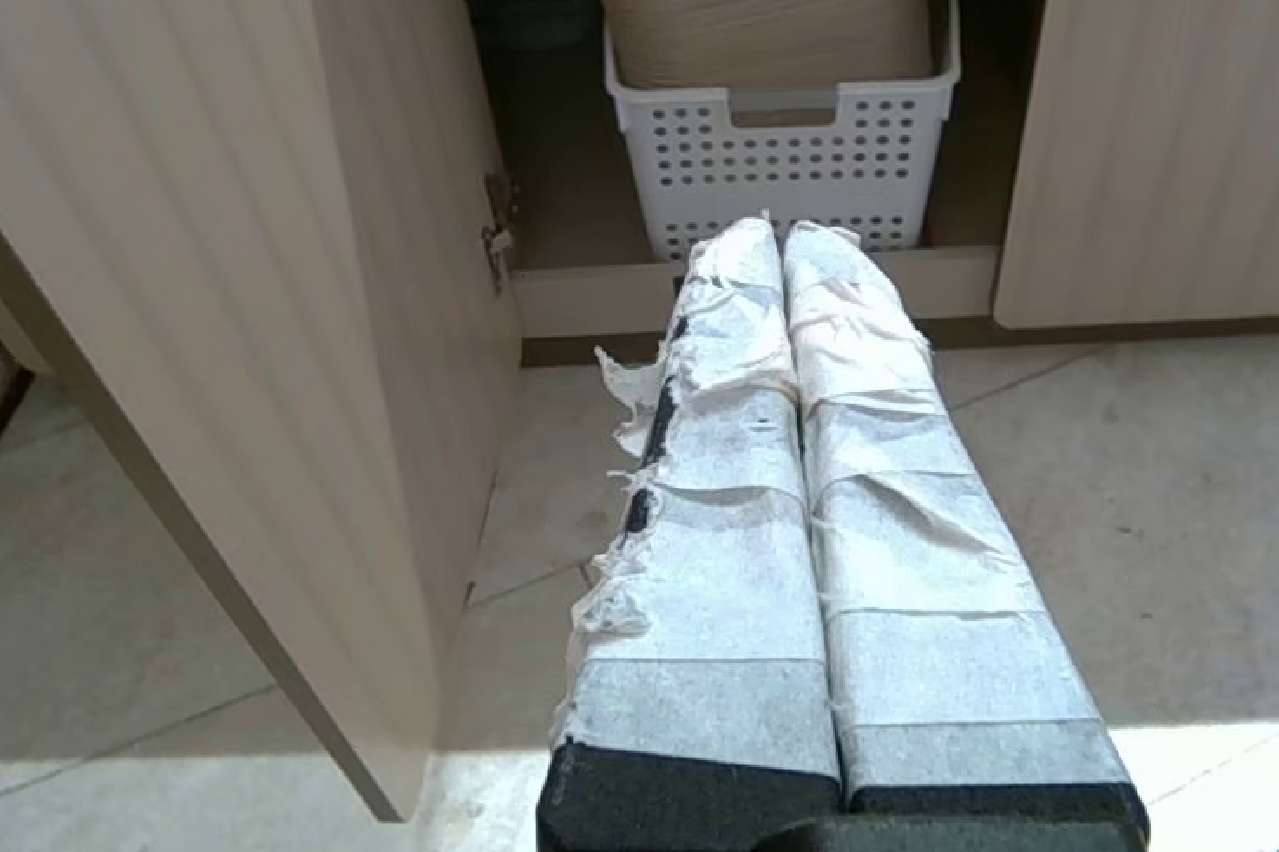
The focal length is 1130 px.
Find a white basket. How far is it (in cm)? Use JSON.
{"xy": [818, 155], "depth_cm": 84.5}
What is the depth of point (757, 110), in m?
0.813
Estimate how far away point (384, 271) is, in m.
0.633
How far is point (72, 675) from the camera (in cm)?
80.3
